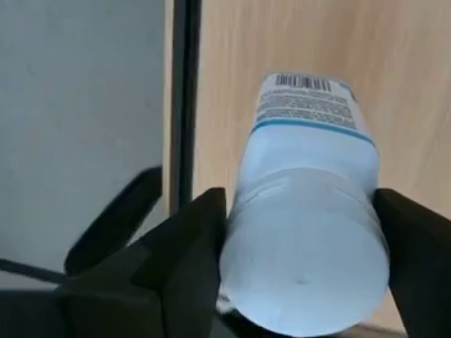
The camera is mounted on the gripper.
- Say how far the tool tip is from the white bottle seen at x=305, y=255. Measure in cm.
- The fingertips are 2.4 centimetres from the white bottle seen at x=305, y=255.
